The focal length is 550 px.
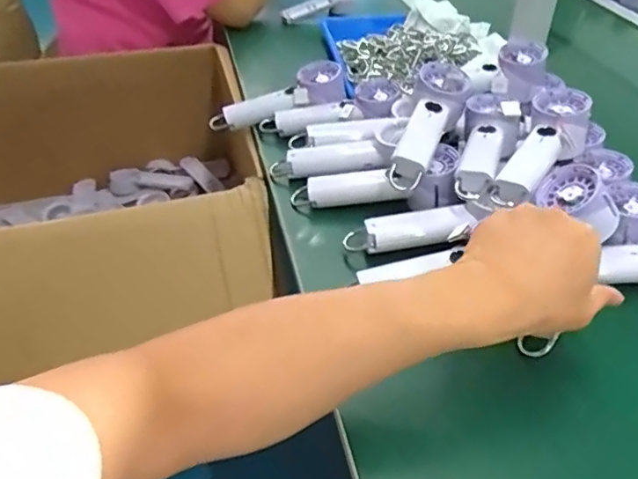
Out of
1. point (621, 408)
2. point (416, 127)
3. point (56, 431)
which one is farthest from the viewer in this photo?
point (416, 127)

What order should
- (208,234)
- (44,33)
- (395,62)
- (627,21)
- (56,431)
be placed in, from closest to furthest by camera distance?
(56,431) → (208,234) → (395,62) → (627,21) → (44,33)

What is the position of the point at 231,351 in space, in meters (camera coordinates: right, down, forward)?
(-0.055, 0.070, 0.351)

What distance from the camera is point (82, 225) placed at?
0.67 meters

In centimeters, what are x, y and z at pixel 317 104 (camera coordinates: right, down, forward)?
(-0.2, -19.2, 78.1)

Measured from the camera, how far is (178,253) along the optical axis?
741 mm

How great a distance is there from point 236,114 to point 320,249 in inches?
10.83

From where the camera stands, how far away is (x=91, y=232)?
0.68 m

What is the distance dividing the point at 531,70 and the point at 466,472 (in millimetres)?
506

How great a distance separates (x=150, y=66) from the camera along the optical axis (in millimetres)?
1066

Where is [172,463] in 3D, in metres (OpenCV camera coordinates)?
(-0.092, 0.142, 0.360)

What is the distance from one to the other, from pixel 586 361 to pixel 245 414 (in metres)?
0.34

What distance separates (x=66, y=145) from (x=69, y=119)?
0.11m

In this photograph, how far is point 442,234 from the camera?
566 millimetres

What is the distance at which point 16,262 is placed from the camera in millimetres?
678

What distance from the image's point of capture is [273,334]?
36.3 centimetres

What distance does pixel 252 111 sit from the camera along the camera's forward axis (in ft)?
2.57

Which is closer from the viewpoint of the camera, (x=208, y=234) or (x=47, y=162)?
(x=208, y=234)

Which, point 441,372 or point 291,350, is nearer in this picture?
point 291,350

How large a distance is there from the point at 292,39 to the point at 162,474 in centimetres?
94.0

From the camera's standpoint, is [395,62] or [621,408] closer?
[621,408]

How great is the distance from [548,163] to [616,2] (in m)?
0.92

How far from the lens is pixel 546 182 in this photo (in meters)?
0.55
